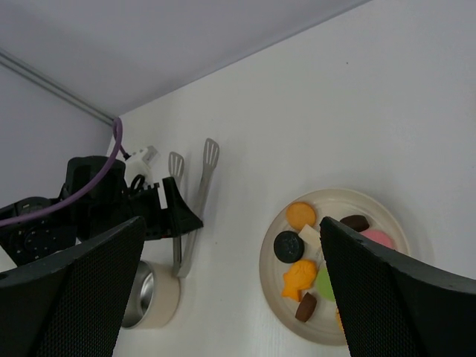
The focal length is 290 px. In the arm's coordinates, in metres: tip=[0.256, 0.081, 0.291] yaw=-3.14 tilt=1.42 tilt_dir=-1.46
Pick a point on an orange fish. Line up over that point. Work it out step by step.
Orange fish: pixel (300, 278)
Spot straight below the gripper: (368, 291)
Error right in the picture ≈ -0.078 m
Error up in the picture ≈ 0.022 m
Picture right, in the arm's axes = (cos(yaw), sin(yaw)) = (cos(-3.14), sin(-3.14)) = (-1.000, -0.002)
Picture up, in the arm's axes = (-sin(yaw), cos(yaw)) = (0.002, -1.000)
Move = error right · picture right + error up · picture up = -0.078 · (-1.000, -0.002) + 0.022 · (0.002, -1.000) = (0.078, -0.022) m
Target = tip + move = (0.256, 0.081) + (0.078, -0.022) = (0.334, 0.059) m
Length of the move = √(0.078² + (-0.022)²) = 0.081 m
Lined up before moving (within 0.02 m)? 0.081 ≥ 0.02, so no
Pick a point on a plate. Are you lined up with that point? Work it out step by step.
Plate: pixel (338, 204)
Spot straight below the gripper: (368, 291)
Error right in the picture ≈ -0.014 m
Error up in the picture ≈ 0.115 m
Picture right, in the arm's axes = (cos(yaw), sin(yaw)) = (cos(-3.14), sin(-3.14)) = (-1.000, -0.002)
Picture up, in the arm's axes = (-sin(yaw), cos(yaw)) = (0.002, -1.000)
Move = error right · picture right + error up · picture up = -0.014 · (-1.000, -0.002) + 0.115 · (0.002, -1.000) = (0.014, -0.115) m
Target = tip + move = (0.256, 0.081) + (0.014, -0.115) = (0.270, -0.034) m
Length of the move = √(0.014² + (-0.115)²) = 0.116 m
Lined up (within 0.02 m)? 0.116 ≥ 0.02, so no
